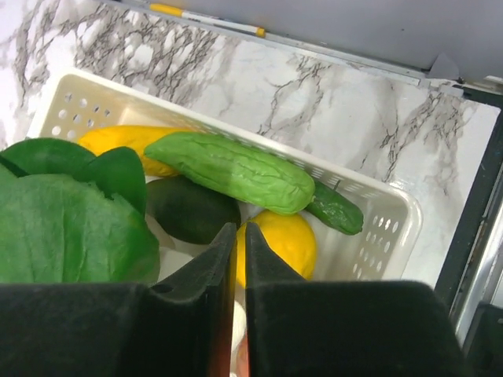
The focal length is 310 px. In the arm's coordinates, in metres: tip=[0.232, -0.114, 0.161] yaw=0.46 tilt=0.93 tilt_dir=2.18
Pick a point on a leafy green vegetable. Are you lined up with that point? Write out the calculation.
Leafy green vegetable: pixel (65, 233)
Spot straight below the gripper: (269, 220)
Error right in the picture ≈ -0.076 m
Error up in the picture ≈ 0.000 m
Picture right, in the arm's axes = (cos(yaw), sin(yaw)) = (cos(0.46), sin(0.46)) = (0.896, 0.444)
Picture up, in the arm's axes = (-sin(yaw), cos(yaw)) = (-0.444, 0.896)
Move = error right * picture right + error up * picture up = -0.076 * (0.896, 0.444) + 0.000 * (-0.444, 0.896) = (-0.068, -0.034) m
New position = tip + move = (0.232, -0.114) + (-0.068, -0.034) = (0.164, -0.148) m
Length of the move = sqrt((-0.068)^2 + (-0.034)^2) = 0.076 m
Lined up (within 0.02 m)? 0.076 >= 0.02, so no
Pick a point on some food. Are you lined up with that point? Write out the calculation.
Food: pixel (245, 173)
Spot straight below the gripper: (269, 220)
Error right in the picture ≈ -0.014 m
Error up in the picture ≈ 0.035 m
Picture right, in the arm's axes = (cos(yaw), sin(yaw)) = (cos(0.46), sin(0.46)) = (0.896, 0.444)
Picture up, in the arm's axes = (-sin(yaw), cos(yaw)) = (-0.444, 0.896)
Move = error right * picture right + error up * picture up = -0.014 * (0.896, 0.444) + 0.035 * (-0.444, 0.896) = (-0.028, 0.025) m
New position = tip + move = (0.232, -0.114) + (-0.028, 0.025) = (0.204, -0.089) m
Length of the move = sqrt((-0.028)^2 + 0.025^2) = 0.038 m
Lined up (within 0.02 m)? 0.038 >= 0.02, so no
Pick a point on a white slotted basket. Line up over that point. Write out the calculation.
White slotted basket: pixel (82, 101)
Spot straight below the gripper: (269, 220)
Error right in the picture ≈ -0.163 m
Error up in the picture ≈ 0.104 m
Picture right, in the arm's axes = (cos(yaw), sin(yaw)) = (cos(0.46), sin(0.46)) = (0.896, 0.444)
Picture up, in the arm's axes = (-sin(yaw), cos(yaw)) = (-0.444, 0.896)
Move = error right * picture right + error up * picture up = -0.163 * (0.896, 0.444) + 0.104 * (-0.444, 0.896) = (-0.192, 0.021) m
New position = tip + move = (0.232, -0.114) + (-0.192, 0.021) = (0.040, -0.093) m
Length of the move = sqrt((-0.192)^2 + 0.021^2) = 0.193 m
Lined up before the move (within 0.02 m)? 0.193 >= 0.02, so no
